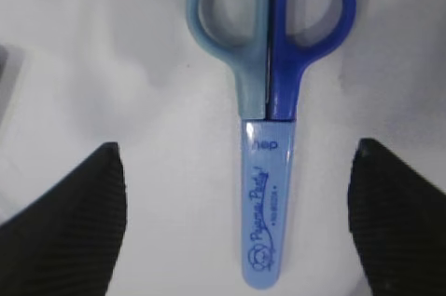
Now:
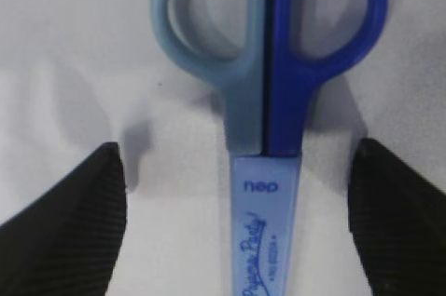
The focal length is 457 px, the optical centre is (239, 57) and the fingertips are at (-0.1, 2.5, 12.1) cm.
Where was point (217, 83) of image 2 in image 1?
[233, 63]
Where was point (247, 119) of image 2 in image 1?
[255, 91]
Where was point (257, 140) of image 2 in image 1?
[262, 108]
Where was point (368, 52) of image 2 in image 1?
[342, 40]
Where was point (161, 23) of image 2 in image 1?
[193, 19]
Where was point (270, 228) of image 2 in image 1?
[271, 179]
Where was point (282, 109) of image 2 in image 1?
[281, 83]
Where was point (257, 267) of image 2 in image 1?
[262, 213]
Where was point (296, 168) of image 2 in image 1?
[291, 130]
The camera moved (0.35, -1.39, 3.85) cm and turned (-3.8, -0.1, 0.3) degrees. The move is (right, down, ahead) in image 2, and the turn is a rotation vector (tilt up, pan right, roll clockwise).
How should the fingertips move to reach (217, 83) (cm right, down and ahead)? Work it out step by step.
Match in image 1: (233, 63)
Lens distortion: small
Without the rotation = (233, 63) rotated by (3.8, 0.1, -0.3) degrees = (234, 33)
Disparity in y = 33 - 83 = -50 px
Pixels from centre = 33 - 57 = -24 px
Depth = (focal length · move down - pixels from centre · move ahead) / disparity = (457 · (-1.39) - (-24) · 3.85) / (-50) = (-635.23 - (-92.4)) / (-50) = -542.83 / (-50) = 10.9 cm
Right of the camera = (x - centre x) · depth / focal length = (217 - 239) · 10.9 / 457 = -0.5 cm
Down from the camera = (y - centre y) · depth / focal length = (83 - 57) · 10.9 / 457 = 0.6 cm
From the fingertips = (right, down, depth) - fingertips = (-0.5, 0.6, 10.9) - (-0.1, 2.5, 12.1) = (-0.4, -1.9, -1.2) cm
Between the fingers? no
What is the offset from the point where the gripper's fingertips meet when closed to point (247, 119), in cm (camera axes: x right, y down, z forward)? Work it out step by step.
Match in image 1: (255, 91)
Lens distortion: small
Without the rotation = (255, 91) rotated by (3.8, 0.1, -0.3) degrees = (256, 61)
Disparity in y = 61 - 119 = -58 px
Pixels from centre = 61 - 57 = 4 px
Depth = (focal length · move down - pixels from centre · move ahead) / disparity = (457 · (-1.39) - 4 · 3.85) / (-58) = (-635.23 - 15.4) / (-58) = -650.63 / (-58) = 11.2 cm
Right of the camera = (x - centre x) · depth / focal length = (247 - 239) · 11.2 / 457 = 0.2 cm
Down from the camera = (y - centre y) · depth / focal length = (119 - 57) · 11.2 / 457 = 1.5 cm
From the fingertips = (right, down, depth) - fingertips = (0.2, 1.5, 11.2) - (-0.1, 2.5, 12.1) = (0.3, -1.0, -0.9) cm
Between the fingers? maybe
